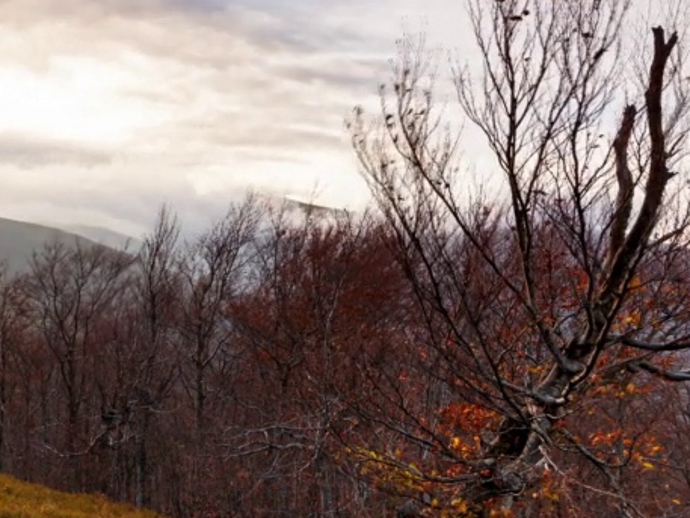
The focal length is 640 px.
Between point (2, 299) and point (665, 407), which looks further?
point (2, 299)

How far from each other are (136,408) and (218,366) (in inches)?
205

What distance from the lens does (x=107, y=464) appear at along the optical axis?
37353 millimetres

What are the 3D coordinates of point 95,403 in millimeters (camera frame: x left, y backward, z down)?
(17709, -41648, 10352)

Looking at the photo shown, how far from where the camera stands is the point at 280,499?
90.2 feet

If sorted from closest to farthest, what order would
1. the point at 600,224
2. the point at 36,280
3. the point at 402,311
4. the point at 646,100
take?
the point at 646,100
the point at 600,224
the point at 402,311
the point at 36,280

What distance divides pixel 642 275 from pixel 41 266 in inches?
1371

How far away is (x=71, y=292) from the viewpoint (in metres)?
36.7

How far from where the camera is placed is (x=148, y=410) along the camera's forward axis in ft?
109

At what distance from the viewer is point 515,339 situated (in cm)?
1164

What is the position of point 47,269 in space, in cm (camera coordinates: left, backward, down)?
(1849, -3629, 74)

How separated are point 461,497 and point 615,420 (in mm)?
14854

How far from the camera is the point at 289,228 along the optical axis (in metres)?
31.8

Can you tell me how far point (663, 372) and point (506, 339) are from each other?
6.95 feet

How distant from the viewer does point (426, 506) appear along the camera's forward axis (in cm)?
1043

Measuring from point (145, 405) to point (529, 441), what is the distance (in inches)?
1096

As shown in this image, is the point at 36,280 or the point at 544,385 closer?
the point at 544,385

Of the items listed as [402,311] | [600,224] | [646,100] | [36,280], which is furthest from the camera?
[36,280]

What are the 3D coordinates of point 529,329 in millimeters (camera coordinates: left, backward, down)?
(-2796, -12098, 1306)

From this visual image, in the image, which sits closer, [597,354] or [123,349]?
[597,354]

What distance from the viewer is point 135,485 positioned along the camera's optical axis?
3482 centimetres

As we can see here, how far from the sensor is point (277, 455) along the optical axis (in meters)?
22.8

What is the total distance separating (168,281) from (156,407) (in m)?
6.86
